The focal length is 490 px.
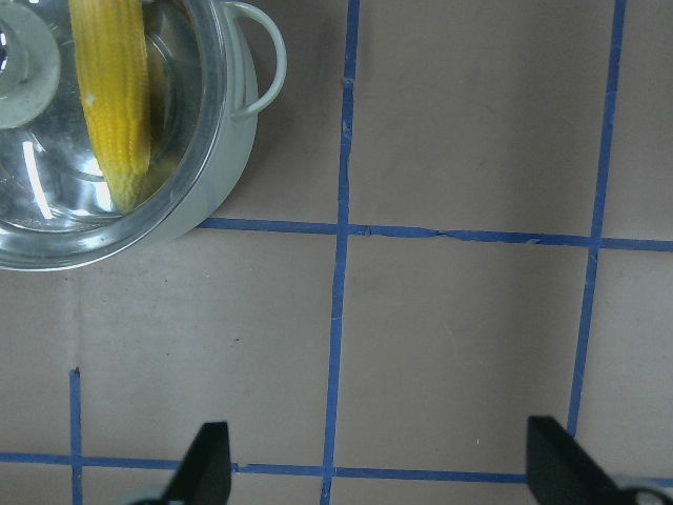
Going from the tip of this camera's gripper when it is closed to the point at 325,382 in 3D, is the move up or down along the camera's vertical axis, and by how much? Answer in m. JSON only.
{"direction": "down", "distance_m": 0.065}

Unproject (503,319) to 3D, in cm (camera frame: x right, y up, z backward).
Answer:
(15.4, -6.3, -45.9)

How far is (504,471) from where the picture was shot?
0.478 metres

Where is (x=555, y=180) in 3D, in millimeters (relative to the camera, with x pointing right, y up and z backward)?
(197, 65, -443)

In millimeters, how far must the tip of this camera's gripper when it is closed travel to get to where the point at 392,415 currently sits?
327

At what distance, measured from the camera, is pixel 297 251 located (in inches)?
17.63

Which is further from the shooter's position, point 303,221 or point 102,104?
point 303,221

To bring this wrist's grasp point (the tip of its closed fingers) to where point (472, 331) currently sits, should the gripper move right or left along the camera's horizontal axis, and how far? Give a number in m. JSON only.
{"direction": "right", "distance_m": 0.114}

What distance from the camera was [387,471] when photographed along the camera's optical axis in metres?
0.477

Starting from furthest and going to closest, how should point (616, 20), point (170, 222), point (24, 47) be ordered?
1. point (616, 20)
2. point (170, 222)
3. point (24, 47)

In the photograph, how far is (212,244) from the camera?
446mm

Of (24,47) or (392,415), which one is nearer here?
(24,47)

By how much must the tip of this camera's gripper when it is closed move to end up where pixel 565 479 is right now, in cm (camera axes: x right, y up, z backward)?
(4.4, 0.2, 4.0)

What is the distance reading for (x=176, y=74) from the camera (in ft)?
1.273

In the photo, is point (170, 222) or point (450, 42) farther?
point (450, 42)

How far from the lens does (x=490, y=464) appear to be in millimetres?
477

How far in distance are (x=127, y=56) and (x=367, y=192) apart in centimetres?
21.7

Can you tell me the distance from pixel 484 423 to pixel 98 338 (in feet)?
1.228

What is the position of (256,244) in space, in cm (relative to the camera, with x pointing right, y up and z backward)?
(-7.5, 0.7, -44.6)

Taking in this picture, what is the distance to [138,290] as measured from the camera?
1.476ft

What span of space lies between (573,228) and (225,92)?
1.083 ft

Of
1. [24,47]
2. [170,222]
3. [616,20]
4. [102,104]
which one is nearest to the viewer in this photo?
[24,47]

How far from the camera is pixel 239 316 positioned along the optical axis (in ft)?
1.491

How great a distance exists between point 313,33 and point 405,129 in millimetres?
115

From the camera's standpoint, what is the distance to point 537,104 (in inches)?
17.11

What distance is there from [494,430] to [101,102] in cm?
44.1

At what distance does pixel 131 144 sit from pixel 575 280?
15.65 inches
